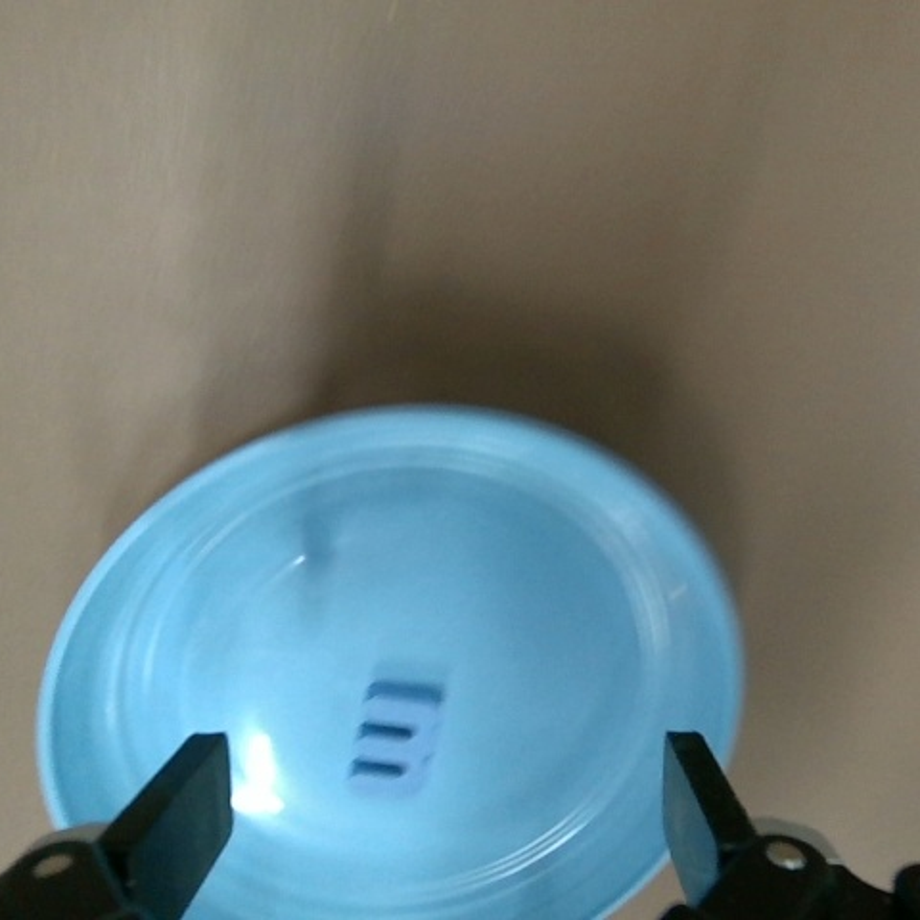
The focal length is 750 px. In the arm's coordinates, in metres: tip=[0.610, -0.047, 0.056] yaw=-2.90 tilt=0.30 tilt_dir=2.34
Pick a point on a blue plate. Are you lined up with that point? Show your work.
Blue plate: at (510, 558)
Going straight down, the gripper lands at: (430, 611)
Error right in the picture ≈ 0.024 m
Error up in the picture ≈ 0.016 m
Picture right, in the arm's axes = (cos(yaw), sin(yaw)) = (cos(-2.90), sin(-2.90)) = (-0.971, -0.239)
Picture up, in the arm's axes = (-sin(yaw), cos(yaw)) = (0.239, -0.971)
Move = error right · picture right + error up · picture up = 0.024 · (-0.971, -0.239) + 0.016 · (0.239, -0.971) = (-0.019, -0.021) m
Target = tip + move = (0.610, -0.047) + (-0.019, -0.021) = (0.591, -0.068) m
Length of the move = √((-0.019)² + (-0.021)²) = 0.028 m
Lined up (within 0.02 m)? 0.028 ≥ 0.02, so no
